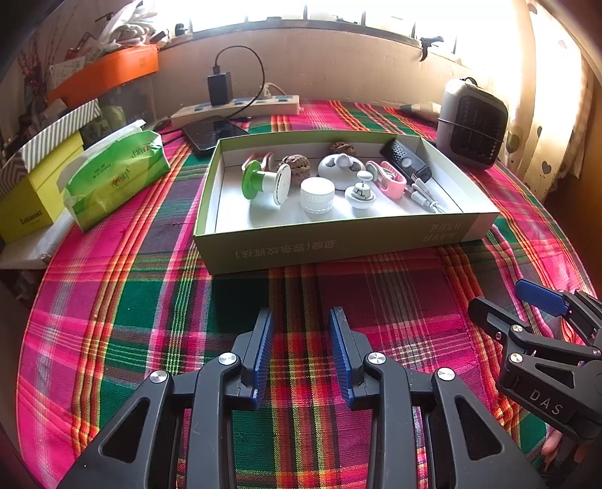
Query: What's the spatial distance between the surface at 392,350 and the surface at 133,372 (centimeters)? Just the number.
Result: 15.3
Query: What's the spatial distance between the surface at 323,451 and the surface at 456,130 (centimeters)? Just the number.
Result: 37.9
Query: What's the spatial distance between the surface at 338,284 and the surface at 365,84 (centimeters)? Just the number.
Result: 56.3
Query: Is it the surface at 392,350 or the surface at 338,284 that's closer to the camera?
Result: surface at 392,350
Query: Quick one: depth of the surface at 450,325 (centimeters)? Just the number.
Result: 12.2
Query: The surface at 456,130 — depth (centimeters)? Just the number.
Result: 23.9
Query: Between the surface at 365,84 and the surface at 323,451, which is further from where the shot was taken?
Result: surface at 365,84
